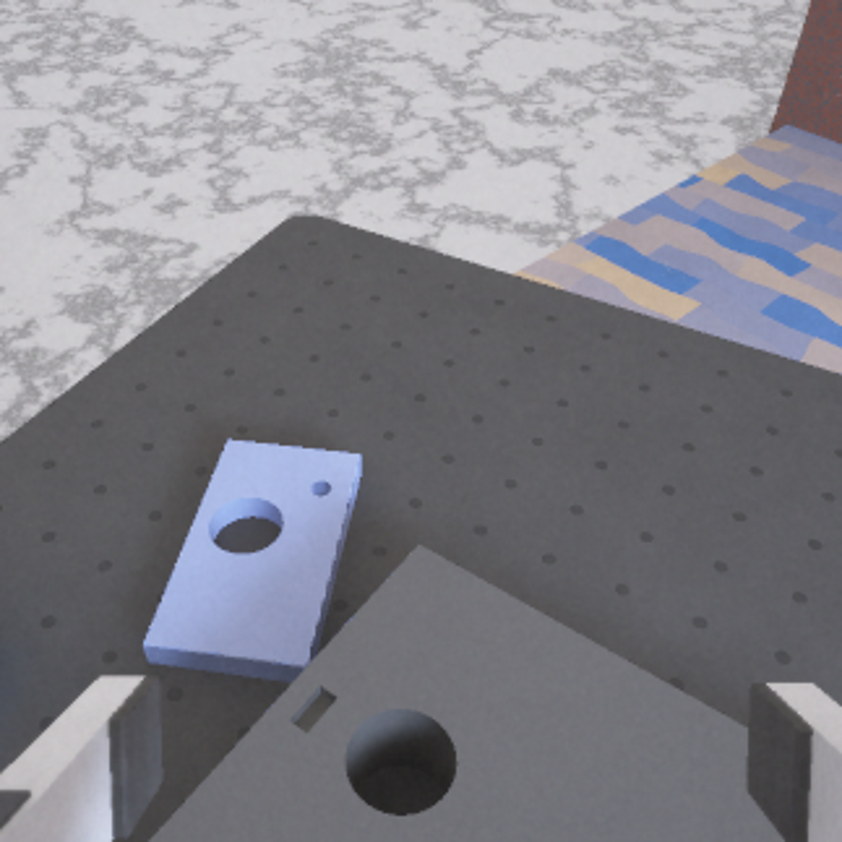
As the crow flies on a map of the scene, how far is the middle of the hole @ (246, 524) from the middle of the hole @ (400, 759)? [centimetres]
approx. 13.5 cm
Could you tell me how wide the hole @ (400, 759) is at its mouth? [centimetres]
approx. 3.5 cm
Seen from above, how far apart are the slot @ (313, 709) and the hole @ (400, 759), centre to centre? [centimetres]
approx. 3.3 cm
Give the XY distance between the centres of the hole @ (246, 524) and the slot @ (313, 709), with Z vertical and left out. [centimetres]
approx. 10.8 cm
